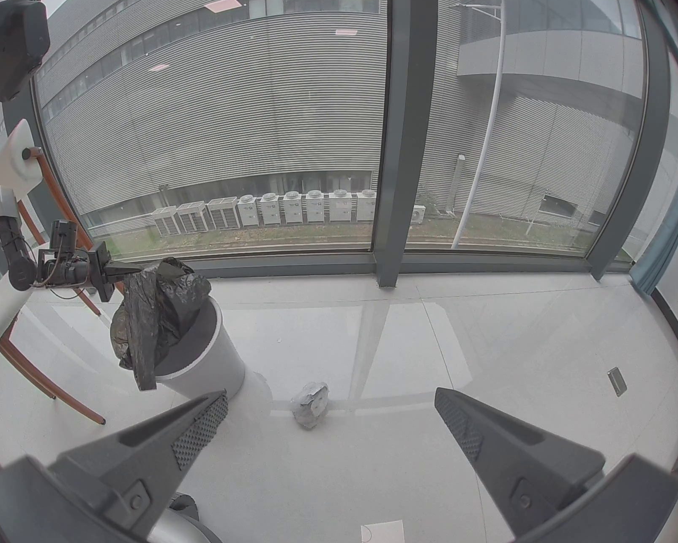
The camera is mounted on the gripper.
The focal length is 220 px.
camera range to the spot at pixel x=315, y=158 (millimeters) ... 684
distance from the spot at pixel x=307, y=387 to the spot at pixel x=315, y=158 (millimeters) ... 688
the spot at pixel x=307, y=387 observed depth (millimeters) ... 504
depth at the spot at pixel x=208, y=222 (millimeters) ... 807
estimated depth of the spot at pixel x=388, y=308 (millimeters) ... 751
direct distance the spot at pixel x=327, y=172–the spot at pixel x=208, y=222 (millimeters) ... 521
depth to the spot at pixel x=408, y=394 (millimeters) ... 522
